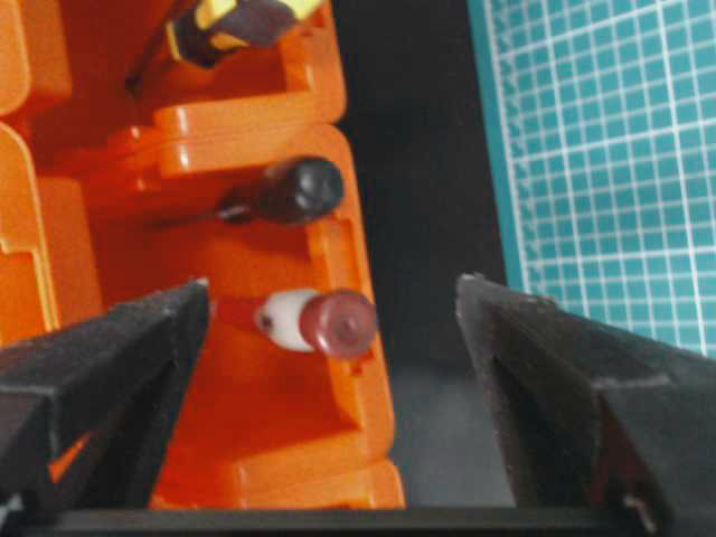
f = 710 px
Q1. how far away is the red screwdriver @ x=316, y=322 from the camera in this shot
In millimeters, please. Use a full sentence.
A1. Relative to the camera, the red screwdriver @ x=316, y=322 sits at a depth of 196 millimeters.

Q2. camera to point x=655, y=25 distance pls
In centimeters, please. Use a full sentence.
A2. The range from the camera to point x=655, y=25 is 28.9 centimeters.

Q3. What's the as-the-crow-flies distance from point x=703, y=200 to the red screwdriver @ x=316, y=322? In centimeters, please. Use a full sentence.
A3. The actual distance between point x=703, y=200 and the red screwdriver @ x=316, y=322 is close to 18.1 centimeters.

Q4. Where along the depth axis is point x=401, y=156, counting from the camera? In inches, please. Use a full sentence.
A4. In camera coordinates, point x=401, y=156 has a depth of 15.6 inches.

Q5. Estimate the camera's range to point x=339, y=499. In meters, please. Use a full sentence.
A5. From the lens, point x=339, y=499 is about 0.221 meters away.

